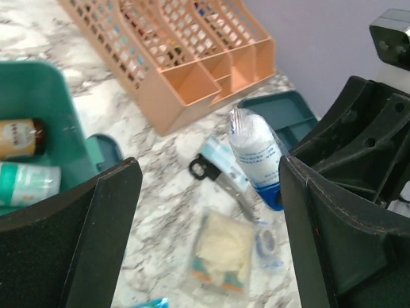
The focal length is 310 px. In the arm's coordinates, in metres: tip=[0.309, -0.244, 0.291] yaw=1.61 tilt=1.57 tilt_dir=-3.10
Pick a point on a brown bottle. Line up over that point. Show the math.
Brown bottle: pixel (7, 138)
Going straight down, the gripper lands at: (84, 283)
Gap right in the picture ≈ -0.121 m
Gap up in the picture ≈ 0.116 m
Picture right, in the arm's axes = (cos(yaw), sin(yaw)) = (cos(1.61), sin(1.61)) = (-0.039, 0.999)
Picture up, in the arm's axes = (-sin(yaw), cos(yaw)) = (-0.999, -0.039)
Move = gap right × picture right + gap up × picture up = -0.121 × (-0.039, 0.999) + 0.116 × (-0.999, -0.039) = (-0.111, -0.125) m
New position = tip + move = (0.309, -0.244) + (-0.111, -0.125) = (0.198, -0.369) m
Distance to move = √((-0.111)² + (-0.125)²) = 0.167 m
Lined up already (within 0.02 m)? 0.167 ≥ 0.02, so no
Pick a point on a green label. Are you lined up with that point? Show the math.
Green label: pixel (7, 180)
Going straight down, the gripper lands at: (84, 283)
Gap right in the picture ≈ -0.103 m
Gap up in the picture ≈ 0.071 m
Picture right, in the arm's axes = (cos(yaw), sin(yaw)) = (cos(1.61), sin(1.61)) = (-0.039, 0.999)
Picture up, in the arm's axes = (-sin(yaw), cos(yaw)) = (-0.999, -0.039)
Move = gap right × picture right + gap up × picture up = -0.103 × (-0.039, 0.999) + 0.071 × (-0.999, -0.039) = (-0.067, -0.106) m
New position = tip + move = (0.309, -0.244) + (-0.067, -0.106) = (0.242, -0.350) m
Distance to move = √((-0.067)² + (-0.106)²) = 0.125 m
Lined up (within 0.02 m)? 0.125 ≥ 0.02, so no
